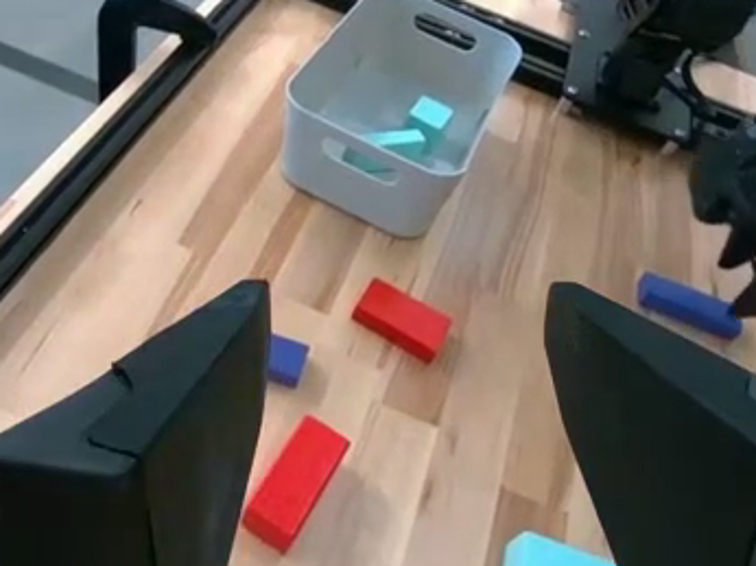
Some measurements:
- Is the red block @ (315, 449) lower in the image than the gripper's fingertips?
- Yes.
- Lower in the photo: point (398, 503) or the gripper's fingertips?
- In the photo, point (398, 503) appears lower than the gripper's fingertips.
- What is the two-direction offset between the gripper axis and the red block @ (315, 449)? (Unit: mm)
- Move the gripper 33 mm to the left and 204 mm down.
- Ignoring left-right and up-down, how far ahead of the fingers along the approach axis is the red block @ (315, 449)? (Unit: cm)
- Approx. 21.5 cm.
